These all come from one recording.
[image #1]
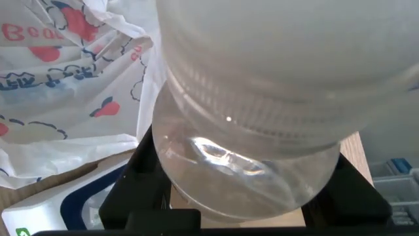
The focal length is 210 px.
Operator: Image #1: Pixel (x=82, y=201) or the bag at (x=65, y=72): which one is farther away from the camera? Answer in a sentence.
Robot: The bag at (x=65, y=72) is further away.
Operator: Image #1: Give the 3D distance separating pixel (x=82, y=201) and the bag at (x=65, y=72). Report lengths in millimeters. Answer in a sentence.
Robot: My estimate is 140 millimeters.
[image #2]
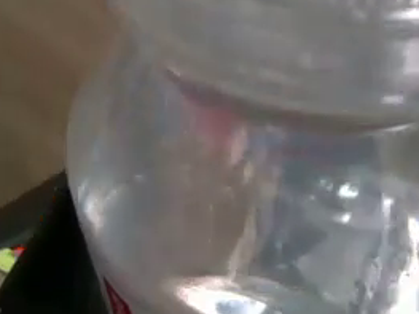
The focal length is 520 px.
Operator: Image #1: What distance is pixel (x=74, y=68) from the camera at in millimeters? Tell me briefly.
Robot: 235 millimeters or so.
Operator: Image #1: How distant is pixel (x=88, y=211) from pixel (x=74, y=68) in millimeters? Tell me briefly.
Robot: 155 millimeters
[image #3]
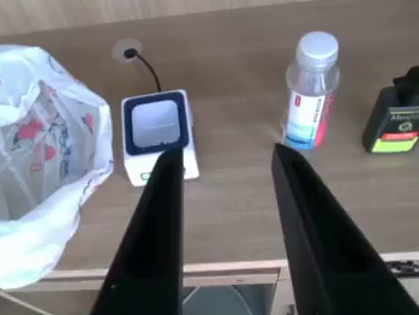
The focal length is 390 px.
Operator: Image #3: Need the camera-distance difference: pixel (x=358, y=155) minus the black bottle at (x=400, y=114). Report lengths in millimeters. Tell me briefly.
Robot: Roughly 81 millimeters farther from the camera.
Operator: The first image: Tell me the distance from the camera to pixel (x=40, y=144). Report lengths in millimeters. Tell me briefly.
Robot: Looks like 160 millimeters.
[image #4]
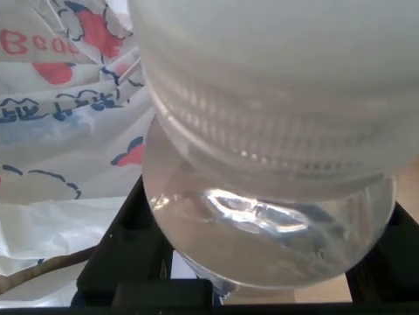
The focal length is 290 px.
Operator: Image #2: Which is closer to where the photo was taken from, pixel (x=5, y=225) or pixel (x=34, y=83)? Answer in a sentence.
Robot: That's pixel (x=5, y=225).
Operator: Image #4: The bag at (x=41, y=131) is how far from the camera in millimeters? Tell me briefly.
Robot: About 193 millimeters.
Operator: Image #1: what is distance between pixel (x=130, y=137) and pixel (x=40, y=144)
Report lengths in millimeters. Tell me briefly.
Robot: ~66 millimeters
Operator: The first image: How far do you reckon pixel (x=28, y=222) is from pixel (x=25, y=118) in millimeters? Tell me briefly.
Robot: Close to 86 millimeters.
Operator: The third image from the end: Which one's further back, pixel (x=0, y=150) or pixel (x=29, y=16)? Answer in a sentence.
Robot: Pixel (x=29, y=16) is further.
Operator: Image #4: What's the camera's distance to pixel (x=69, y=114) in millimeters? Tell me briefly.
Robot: 211 millimeters from the camera.
